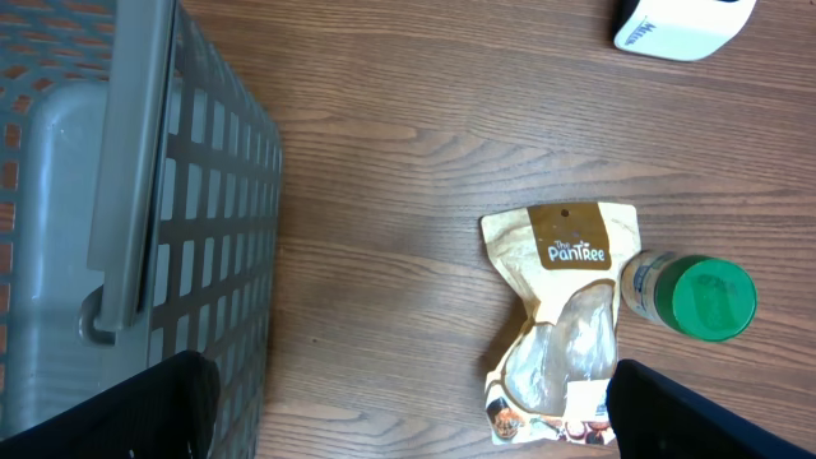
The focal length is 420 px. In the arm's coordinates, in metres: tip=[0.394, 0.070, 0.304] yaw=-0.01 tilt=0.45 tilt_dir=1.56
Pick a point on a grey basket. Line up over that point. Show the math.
Grey basket: at (140, 145)
Spot straight below the gripper: (408, 262)
Offset right in the picture: about -0.083 m
Offset up in the picture: about 0.059 m
Picture right, in the arm's axes = (cos(yaw), sin(yaw)) = (cos(-0.01), sin(-0.01)) = (1.000, -0.010)
Picture up, in the arm's axes = (-sin(yaw), cos(yaw)) = (0.010, 1.000)
Move = offset right * picture right + offset up * picture up = -0.083 * (1.000, -0.010) + 0.059 * (0.010, 1.000) = (-0.082, 0.060) m
Target = tip + move = (0.394, 0.070) + (-0.082, 0.060) = (0.312, 0.130) m
Length of the move = sqrt((-0.082)^2 + 0.060^2) = 0.102 m
Lined up before moving (within 0.02 m)? 0.102 >= 0.02, so no
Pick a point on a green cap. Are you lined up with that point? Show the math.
Green cap: at (706, 288)
Spot straight below the gripper: (408, 262)
Offset right in the picture: about 0.233 m
Offset up in the picture: about -0.012 m
Picture right, in the arm's axes = (cos(yaw), sin(yaw)) = (cos(-0.01), sin(-0.01)) = (1.000, -0.010)
Picture up, in the arm's axes = (-sin(yaw), cos(yaw)) = (0.010, 1.000)
Move = offset right * picture right + offset up * picture up = 0.233 * (1.000, -0.010) + (-0.012) * (0.010, 1.000) = (0.233, -0.014) m
Target = tip + move = (0.394, 0.070) + (0.233, -0.014) = (0.627, 0.056) m
Length of the move = sqrt(0.233^2 + (-0.014)^2) = 0.233 m
Lined up (within 0.02 m)? 0.233 >= 0.02, so no
